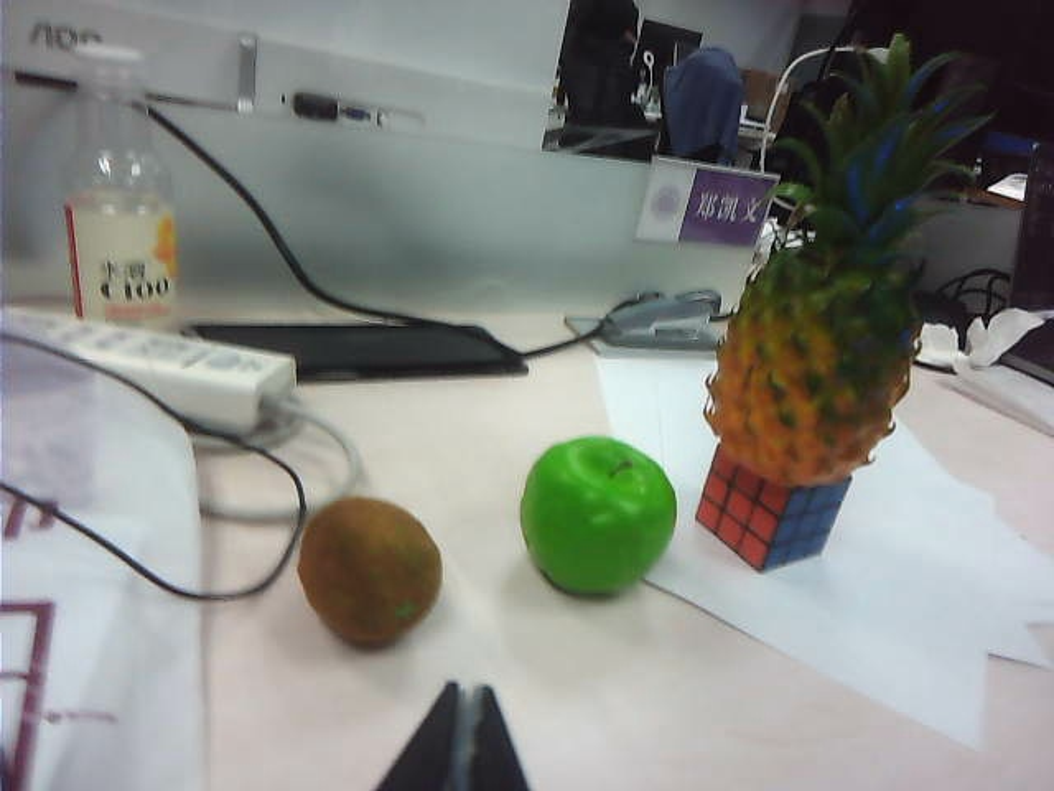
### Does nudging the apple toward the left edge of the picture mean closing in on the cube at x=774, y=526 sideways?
no

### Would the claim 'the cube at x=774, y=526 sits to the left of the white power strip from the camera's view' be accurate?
no

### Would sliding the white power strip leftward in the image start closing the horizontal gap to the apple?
no

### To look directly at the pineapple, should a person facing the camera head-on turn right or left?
left

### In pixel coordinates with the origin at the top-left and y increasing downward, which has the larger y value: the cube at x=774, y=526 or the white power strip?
the cube

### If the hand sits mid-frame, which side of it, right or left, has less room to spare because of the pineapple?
right

